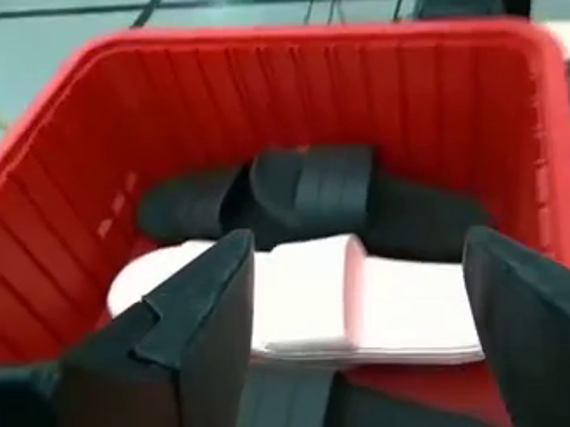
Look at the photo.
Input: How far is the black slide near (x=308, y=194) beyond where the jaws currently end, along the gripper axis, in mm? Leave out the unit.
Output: 375
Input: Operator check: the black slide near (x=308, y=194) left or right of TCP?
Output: left
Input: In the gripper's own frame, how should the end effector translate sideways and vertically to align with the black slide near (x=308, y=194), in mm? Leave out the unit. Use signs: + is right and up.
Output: (-13, -160)
